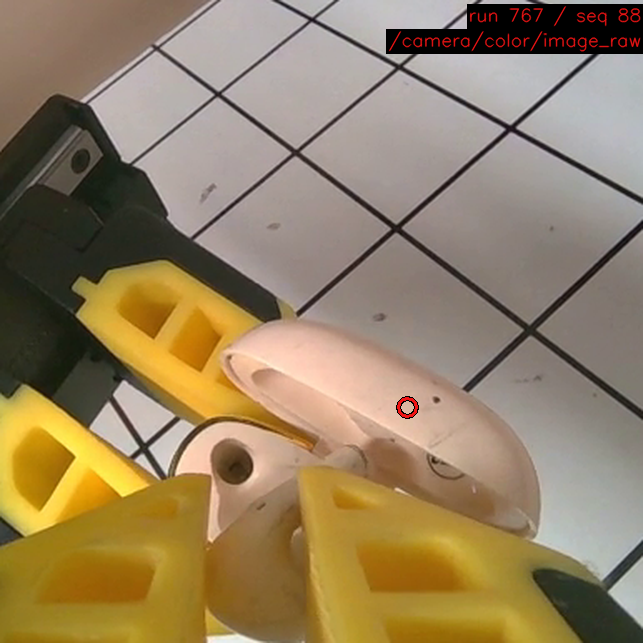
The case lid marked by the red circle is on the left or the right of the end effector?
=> Right
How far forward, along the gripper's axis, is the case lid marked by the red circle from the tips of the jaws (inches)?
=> 0.3 inches
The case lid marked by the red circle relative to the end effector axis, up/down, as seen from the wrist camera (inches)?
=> Up 0.4 inches
